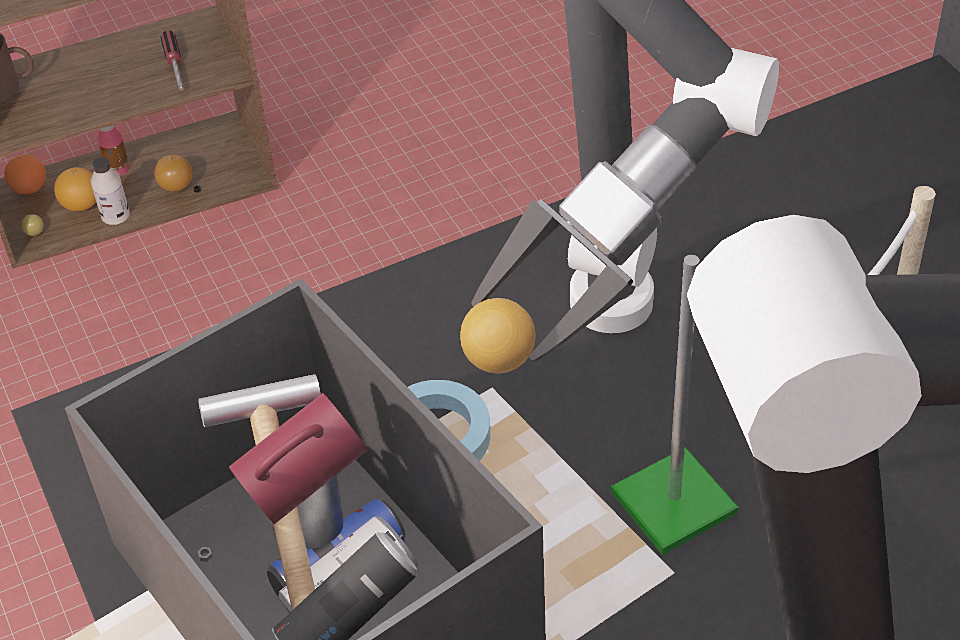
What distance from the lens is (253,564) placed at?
166.0 centimetres

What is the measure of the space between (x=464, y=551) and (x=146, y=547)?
0.301 meters

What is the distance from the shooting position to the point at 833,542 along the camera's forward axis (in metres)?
1.007

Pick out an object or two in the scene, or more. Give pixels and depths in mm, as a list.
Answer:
- hammer (263, 426): 1523 mm

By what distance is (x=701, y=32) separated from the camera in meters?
1.466

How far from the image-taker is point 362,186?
3.134 metres

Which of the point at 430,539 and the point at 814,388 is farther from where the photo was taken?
the point at 430,539

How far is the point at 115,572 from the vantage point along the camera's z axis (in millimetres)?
1665

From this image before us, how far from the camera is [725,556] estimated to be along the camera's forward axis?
5.400 ft

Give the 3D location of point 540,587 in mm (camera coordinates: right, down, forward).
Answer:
(54, 239, 1478)

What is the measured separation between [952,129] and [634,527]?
728mm

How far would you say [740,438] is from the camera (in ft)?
5.723

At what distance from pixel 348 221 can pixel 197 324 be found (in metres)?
0.354

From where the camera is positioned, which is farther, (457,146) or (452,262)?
(457,146)

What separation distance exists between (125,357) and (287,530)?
56.34 inches

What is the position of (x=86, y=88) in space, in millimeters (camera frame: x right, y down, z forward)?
(-701, -412, 2947)

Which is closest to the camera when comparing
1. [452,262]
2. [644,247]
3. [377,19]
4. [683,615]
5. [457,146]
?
[683,615]

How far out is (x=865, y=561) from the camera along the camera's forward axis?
3.399 ft
